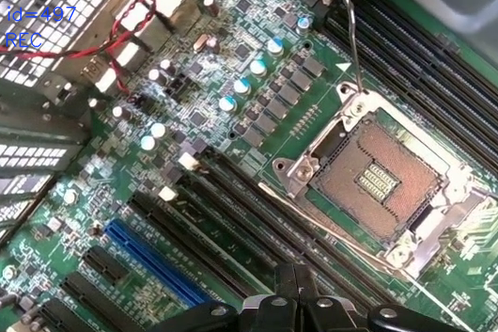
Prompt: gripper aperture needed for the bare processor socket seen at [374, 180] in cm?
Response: 5.8 cm

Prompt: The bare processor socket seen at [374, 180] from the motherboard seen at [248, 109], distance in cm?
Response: 8.1 cm

